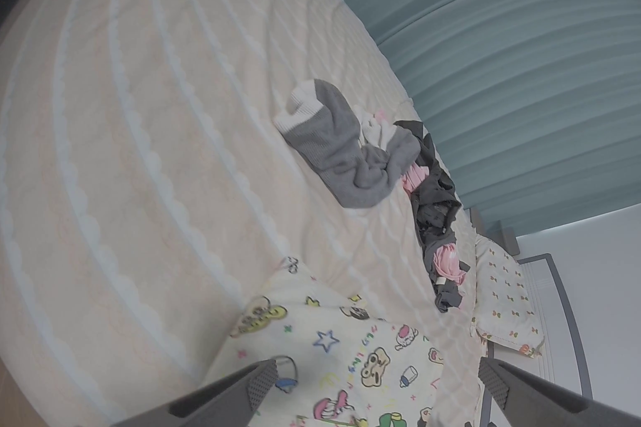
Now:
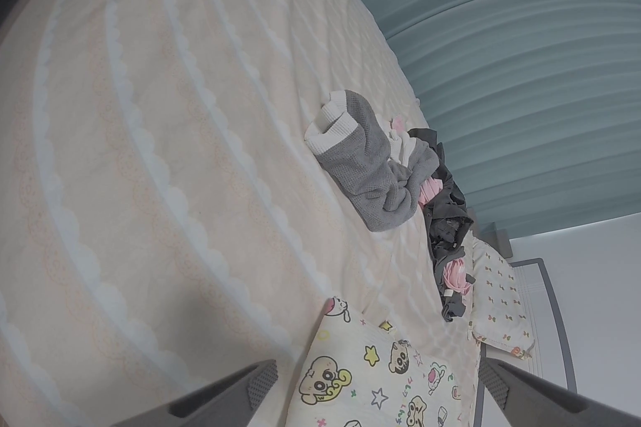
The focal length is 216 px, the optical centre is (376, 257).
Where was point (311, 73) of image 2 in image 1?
[287, 70]
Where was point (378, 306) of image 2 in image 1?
[347, 278]
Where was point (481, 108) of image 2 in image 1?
[477, 104]
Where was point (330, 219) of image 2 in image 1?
[293, 188]
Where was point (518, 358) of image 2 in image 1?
[526, 357]
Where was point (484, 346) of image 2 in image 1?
[491, 345]
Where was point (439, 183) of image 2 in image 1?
[425, 169]
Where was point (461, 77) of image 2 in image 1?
[453, 75]
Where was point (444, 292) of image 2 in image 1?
[436, 280]
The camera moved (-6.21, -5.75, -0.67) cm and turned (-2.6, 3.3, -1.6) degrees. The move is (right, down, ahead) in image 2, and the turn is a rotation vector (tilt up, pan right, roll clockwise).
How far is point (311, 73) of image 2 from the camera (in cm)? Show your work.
Match in image 1: (287, 70)
Lens distortion: too large to triangulate
Depth by eye ≈ 27.9 cm
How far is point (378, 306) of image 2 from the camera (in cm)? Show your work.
Match in image 1: (347, 278)
Lens distortion: small
Corrected for the turn = (347, 278) rotated by (2.6, -3.3, 1.6) degrees = (334, 267)
Disparity in x = 334 − 378 = -44 px
Pixels from centre = 334 − 376 = -42 px
Depth = (focal length × move right − pixels from centre × move ahead) / disparity = (216 × (-6.21) − (-42) × (-0.67)) / (-44) = (-1341.36 − 28.14) / (-44) = -1369.5 / (-44) = 31.1 cm
